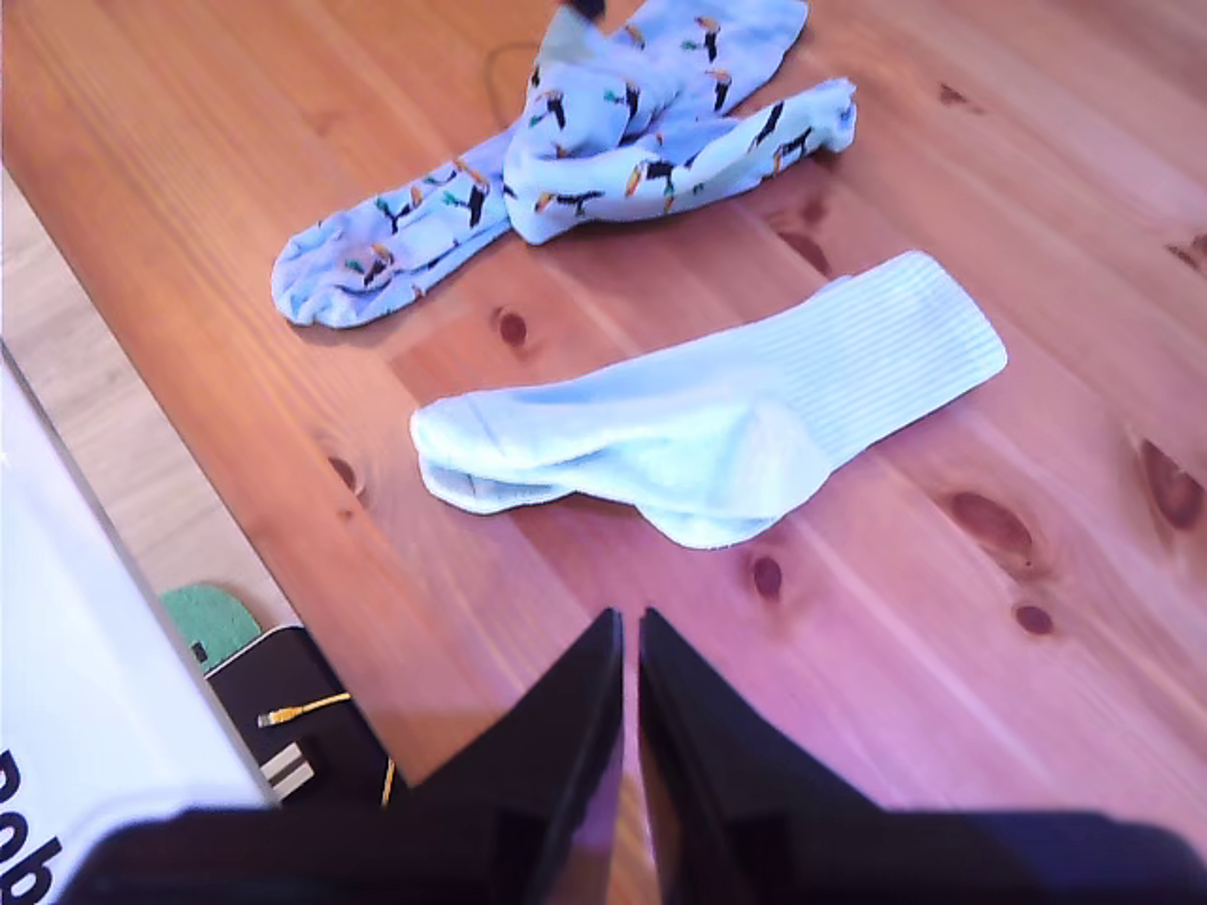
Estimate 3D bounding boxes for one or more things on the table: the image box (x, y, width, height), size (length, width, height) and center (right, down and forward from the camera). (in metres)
1. light blue sock: [411, 253, 596, 296]; [0.234, 0.079, 0.070]; [0.053, -0.015, 0.327] m

